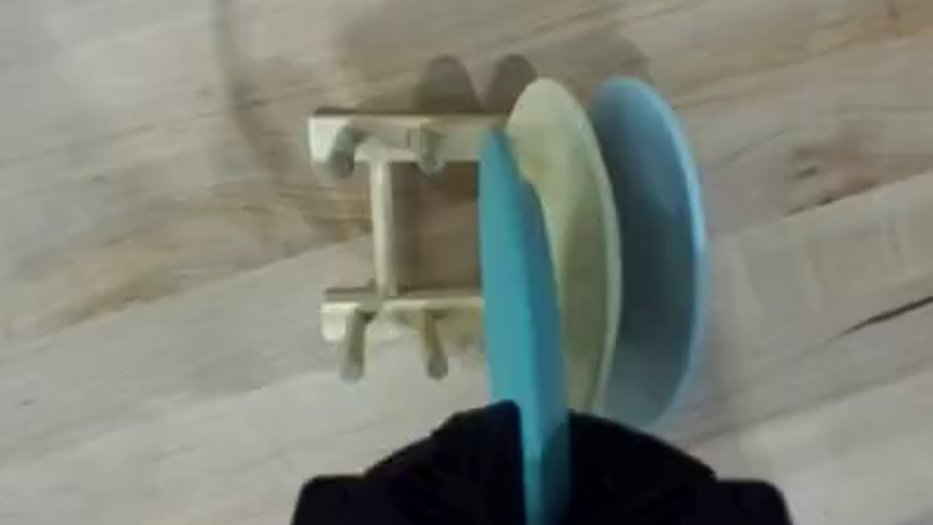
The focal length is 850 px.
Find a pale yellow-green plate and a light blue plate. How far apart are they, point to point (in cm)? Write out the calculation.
Pale yellow-green plate: at (551, 131), depth ~ 25.5 cm
Light blue plate: at (644, 145), depth ~ 25.1 cm
Gap in the image plane ~ 2.8 cm
Depth gap = 25.5 - 25.1 = 0.4 cm
Distance = sqrt(gap in the image plane**2 + depth gap**2) = sqrt(2.8**2 + 0.4**2) = 2.8 cm
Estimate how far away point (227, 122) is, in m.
0.307
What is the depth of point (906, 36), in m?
0.336
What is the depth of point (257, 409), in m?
0.346
